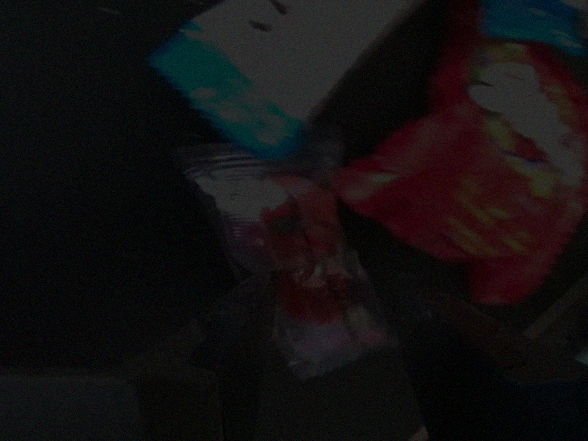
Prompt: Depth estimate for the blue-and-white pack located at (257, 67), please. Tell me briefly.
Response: Around 0.081 m.

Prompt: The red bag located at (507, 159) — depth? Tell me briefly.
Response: Approximately 0.096 m.

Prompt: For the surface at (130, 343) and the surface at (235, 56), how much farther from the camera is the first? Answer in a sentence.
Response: It's 0.026 m deeper.

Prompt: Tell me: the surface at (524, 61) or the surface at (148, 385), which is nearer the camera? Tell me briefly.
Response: The surface at (148, 385), by the look of it.

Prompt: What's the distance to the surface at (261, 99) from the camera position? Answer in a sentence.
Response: The depth is 0.083 m.

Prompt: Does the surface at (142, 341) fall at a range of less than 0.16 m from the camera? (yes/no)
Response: Yes.

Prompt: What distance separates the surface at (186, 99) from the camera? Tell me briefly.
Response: 0.092 m, roughly.

